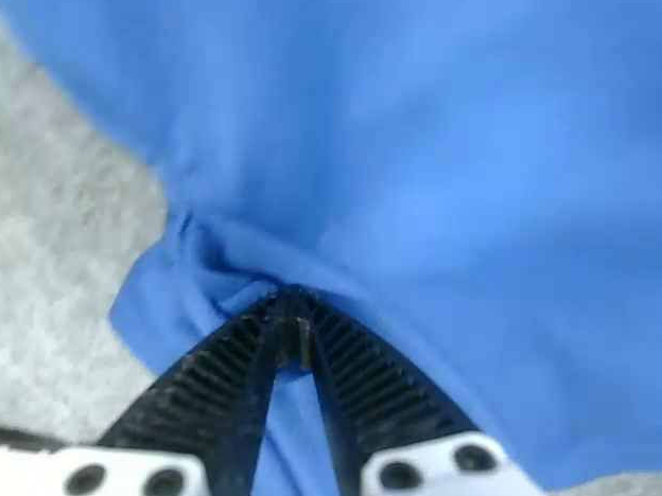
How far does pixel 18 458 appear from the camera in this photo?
0.574 ft

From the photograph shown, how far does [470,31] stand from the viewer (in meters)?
0.096

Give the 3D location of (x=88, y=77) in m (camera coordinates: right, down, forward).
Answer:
(-0.053, -0.037, 0.104)

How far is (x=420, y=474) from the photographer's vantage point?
0.243ft

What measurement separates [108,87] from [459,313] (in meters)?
0.103

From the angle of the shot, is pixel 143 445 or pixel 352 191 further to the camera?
pixel 352 191

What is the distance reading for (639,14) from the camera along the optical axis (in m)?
0.092

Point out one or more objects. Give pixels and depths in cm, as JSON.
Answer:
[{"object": "blue shirt", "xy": [439, 175], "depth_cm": 11.3}]

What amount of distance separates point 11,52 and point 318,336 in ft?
0.302

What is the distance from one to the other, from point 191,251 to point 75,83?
0.148ft

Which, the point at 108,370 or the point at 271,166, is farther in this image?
the point at 108,370

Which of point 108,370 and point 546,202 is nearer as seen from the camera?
point 546,202

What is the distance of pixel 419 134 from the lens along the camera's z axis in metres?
0.108

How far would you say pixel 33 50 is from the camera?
4.02 inches

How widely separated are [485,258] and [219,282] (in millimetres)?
69

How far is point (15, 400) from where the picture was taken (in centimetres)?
16.6

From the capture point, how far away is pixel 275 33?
0.099m

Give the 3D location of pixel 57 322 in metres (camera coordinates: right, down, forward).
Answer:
(-0.082, 0.023, 0.146)
